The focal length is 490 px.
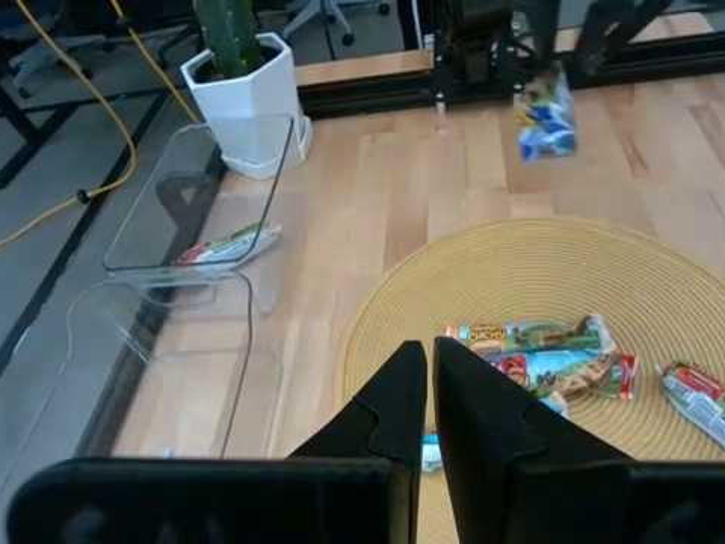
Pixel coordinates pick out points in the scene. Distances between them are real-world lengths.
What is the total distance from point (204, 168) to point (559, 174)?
0.47 meters

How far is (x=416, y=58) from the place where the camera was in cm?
81.5

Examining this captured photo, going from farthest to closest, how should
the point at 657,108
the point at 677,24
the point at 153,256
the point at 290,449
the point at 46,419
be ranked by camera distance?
the point at 677,24 > the point at 657,108 > the point at 153,256 > the point at 46,419 > the point at 290,449

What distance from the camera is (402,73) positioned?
77.4 centimetres

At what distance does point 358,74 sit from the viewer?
0.82 metres

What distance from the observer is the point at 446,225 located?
564 mm

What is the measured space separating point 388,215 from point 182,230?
0.26 m

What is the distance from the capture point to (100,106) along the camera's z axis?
10.475 feet

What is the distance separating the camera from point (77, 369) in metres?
0.50

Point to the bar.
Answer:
(547, 123)

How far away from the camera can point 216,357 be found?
509 mm

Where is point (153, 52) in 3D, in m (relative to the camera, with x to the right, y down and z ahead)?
(-1.408, -1.483, 3.356)

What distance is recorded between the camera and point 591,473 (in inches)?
1.56

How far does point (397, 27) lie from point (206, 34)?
8.725ft

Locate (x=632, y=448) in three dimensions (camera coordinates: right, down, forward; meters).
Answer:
(0.210, 0.137, 0.367)

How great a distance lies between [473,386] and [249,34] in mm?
626

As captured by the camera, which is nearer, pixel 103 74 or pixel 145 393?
pixel 145 393

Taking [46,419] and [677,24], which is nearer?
[46,419]
